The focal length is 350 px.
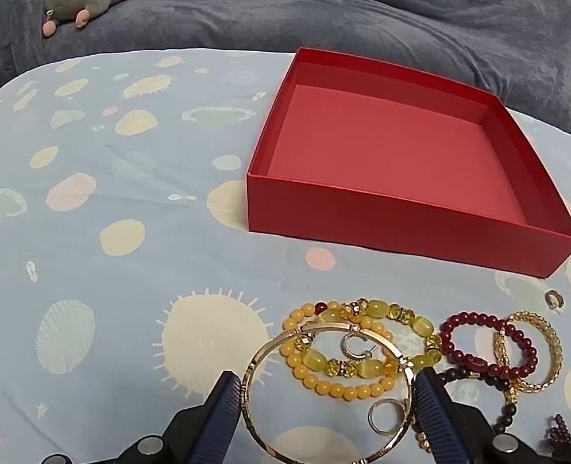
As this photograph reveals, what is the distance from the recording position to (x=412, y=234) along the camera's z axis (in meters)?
0.22

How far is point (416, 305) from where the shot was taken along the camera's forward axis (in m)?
0.21

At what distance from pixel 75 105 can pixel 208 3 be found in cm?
73.2

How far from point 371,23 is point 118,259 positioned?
895 millimetres

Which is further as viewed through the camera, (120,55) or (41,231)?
(120,55)

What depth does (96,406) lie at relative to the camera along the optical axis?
0.503 ft

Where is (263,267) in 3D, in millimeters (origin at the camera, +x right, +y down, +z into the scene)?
(-14, 22, 221)

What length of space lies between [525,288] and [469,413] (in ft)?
0.65

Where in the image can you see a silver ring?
[385,417]

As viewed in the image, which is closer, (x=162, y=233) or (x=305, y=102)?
(x=162, y=233)

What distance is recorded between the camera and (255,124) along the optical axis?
1.092 ft

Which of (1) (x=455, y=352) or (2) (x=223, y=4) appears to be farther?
(2) (x=223, y=4)

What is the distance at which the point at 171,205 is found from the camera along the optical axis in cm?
25.3

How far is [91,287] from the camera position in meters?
0.20

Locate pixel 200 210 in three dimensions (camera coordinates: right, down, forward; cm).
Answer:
(-6.2, -1.6, 25.1)

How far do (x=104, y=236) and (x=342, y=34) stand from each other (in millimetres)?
805

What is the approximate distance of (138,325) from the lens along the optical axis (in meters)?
0.19

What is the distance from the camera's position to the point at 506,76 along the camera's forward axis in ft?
2.56
